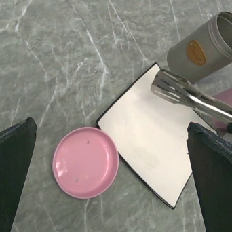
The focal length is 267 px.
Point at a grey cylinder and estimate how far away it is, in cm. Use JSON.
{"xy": [211, 46], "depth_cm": 52.9}
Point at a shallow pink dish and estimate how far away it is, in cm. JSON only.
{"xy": [85, 162], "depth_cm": 44.5}
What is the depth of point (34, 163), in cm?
41.5
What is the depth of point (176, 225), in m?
0.499
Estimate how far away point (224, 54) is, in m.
0.525
